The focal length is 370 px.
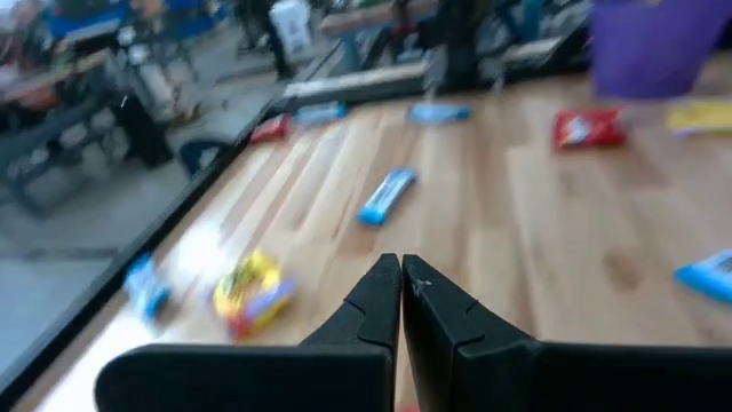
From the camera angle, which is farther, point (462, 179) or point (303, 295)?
point (462, 179)

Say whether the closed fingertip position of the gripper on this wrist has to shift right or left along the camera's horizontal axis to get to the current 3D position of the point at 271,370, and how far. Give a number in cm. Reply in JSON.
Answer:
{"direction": "left", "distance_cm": 1.9}

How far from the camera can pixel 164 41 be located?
16.184 feet

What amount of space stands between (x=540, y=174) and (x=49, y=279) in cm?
267.9

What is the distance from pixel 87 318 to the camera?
0.361m

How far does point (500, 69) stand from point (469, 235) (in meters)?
0.369

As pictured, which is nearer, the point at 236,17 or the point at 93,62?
the point at 93,62

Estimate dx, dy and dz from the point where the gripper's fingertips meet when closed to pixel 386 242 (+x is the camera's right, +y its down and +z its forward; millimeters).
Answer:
(7, 13, 248)

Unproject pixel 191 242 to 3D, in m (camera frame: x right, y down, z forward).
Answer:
(-0.210, 0.039, 0.439)

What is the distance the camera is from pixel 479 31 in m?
0.566

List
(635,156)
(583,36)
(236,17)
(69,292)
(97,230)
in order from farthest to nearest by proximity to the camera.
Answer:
(236,17) > (97,230) > (69,292) > (583,36) > (635,156)

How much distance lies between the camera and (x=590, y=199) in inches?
13.30

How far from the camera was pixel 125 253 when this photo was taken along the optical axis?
421mm

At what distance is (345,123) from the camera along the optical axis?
2.030 feet

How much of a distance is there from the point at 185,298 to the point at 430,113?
0.398 m

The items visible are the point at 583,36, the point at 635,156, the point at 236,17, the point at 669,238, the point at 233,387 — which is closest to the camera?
the point at 233,387

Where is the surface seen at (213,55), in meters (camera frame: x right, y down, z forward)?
(-2.381, -2.358, 5.657)

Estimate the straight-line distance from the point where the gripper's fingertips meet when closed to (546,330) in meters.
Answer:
0.187

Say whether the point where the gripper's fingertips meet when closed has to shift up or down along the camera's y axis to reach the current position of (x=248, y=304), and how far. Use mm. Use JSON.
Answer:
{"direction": "down", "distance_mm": 60}

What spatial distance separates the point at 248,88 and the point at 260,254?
4482 mm

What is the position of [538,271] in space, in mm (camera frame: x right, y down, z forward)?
(132, 49, 287)

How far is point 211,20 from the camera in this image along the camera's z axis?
5.508 m

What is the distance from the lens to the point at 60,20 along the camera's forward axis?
344.8cm

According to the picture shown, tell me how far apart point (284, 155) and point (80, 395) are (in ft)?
1.242

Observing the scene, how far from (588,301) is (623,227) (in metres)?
0.088

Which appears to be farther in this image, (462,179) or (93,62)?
(93,62)

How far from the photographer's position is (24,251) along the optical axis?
2448mm
